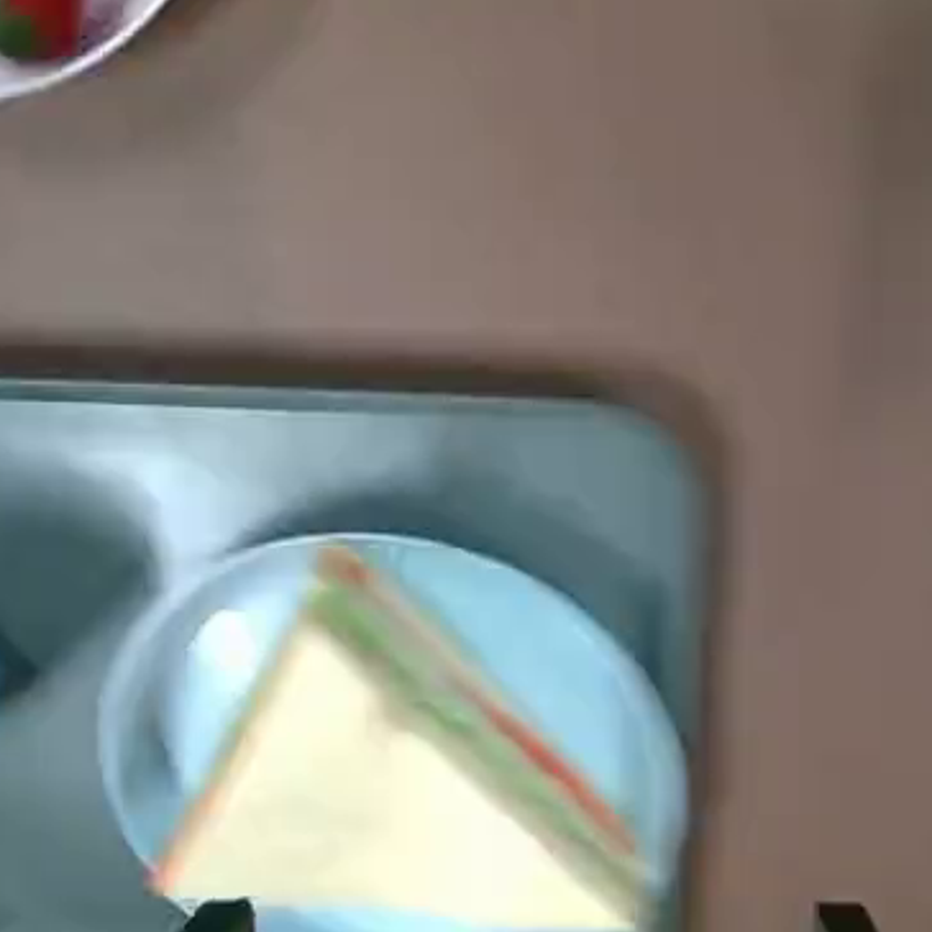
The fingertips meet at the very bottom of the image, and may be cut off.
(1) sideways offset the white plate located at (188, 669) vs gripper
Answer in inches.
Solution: 4.9 left
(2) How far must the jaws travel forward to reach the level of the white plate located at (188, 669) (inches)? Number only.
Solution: 6.5
